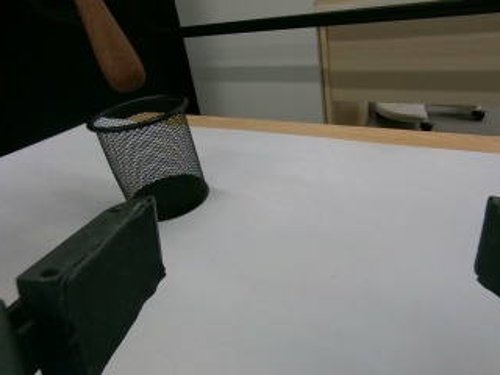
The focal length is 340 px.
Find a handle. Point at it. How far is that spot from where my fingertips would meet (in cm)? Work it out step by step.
Where the fingertips would meet: pixel (313, 213), depth ~ 11.2 cm
Handle: pixel (121, 64), depth ~ 25.9 cm
Ahead = object depth - fingertip depth = 25.9 - 11.2 = 14.7 cm
Right of the fingertips ~ -13.6 cm
Down from the fingertips ~ -10.3 cm
Total distance = sqrt(ahead**2 + right**2 + down**2) = sqrt(14.7**2 + (-13.6)**2 + (-10.3)**2) = 22.5 cm
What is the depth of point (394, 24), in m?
1.255
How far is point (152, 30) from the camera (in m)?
1.502
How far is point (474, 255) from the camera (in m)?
0.240
